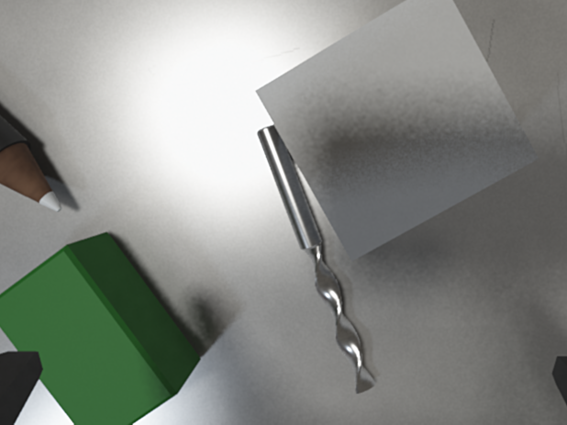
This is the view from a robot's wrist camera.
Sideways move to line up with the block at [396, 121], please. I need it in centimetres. 2.1 centimetres right.
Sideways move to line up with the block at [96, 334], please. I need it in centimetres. 5.3 centimetres left.
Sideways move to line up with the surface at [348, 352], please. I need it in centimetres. 1.4 centimetres right.
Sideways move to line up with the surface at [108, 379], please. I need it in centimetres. 5.0 centimetres left.
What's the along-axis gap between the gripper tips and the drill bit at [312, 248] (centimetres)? About 5.8 centimetres along the axis.
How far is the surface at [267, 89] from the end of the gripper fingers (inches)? Distance is 2.3 inches.
